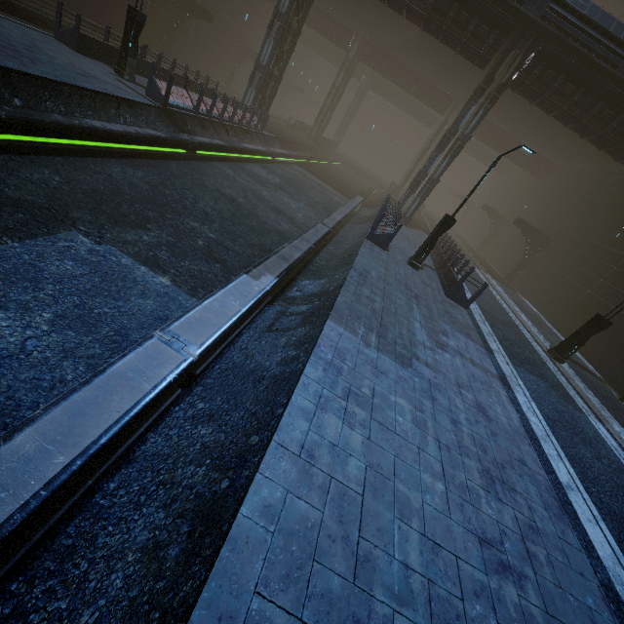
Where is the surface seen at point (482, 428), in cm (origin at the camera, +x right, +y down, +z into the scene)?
(325, 223, 597)

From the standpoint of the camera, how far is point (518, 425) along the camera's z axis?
6.86 metres

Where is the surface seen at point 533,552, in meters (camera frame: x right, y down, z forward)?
(2.95, 3.19, 4.14)

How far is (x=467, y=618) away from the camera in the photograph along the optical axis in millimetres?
3018

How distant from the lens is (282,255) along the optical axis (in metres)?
8.38

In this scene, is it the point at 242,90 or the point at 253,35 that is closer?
the point at 253,35

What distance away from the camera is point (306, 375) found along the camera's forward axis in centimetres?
456

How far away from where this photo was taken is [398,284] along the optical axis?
1057cm

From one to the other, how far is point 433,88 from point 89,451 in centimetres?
4420

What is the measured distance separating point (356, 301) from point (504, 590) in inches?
213

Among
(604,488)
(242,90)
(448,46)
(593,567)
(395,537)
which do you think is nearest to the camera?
(395,537)

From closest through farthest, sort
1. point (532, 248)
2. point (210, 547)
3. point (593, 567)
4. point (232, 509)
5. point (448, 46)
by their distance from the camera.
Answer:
1. point (210, 547)
2. point (232, 509)
3. point (593, 567)
4. point (448, 46)
5. point (532, 248)

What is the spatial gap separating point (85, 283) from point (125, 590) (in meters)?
4.50

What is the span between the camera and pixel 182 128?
14258mm

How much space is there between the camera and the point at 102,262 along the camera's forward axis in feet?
19.1

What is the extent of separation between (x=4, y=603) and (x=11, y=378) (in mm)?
2215

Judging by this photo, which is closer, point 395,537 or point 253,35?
point 395,537

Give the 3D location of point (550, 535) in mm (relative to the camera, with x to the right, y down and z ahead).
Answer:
(3495, 3281, 4574)

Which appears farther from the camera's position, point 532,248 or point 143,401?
point 532,248

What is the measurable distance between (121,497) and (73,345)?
2256 mm

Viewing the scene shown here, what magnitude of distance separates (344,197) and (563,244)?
1865 cm

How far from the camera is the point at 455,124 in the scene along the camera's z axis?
19875 millimetres

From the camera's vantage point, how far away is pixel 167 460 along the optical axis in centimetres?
361
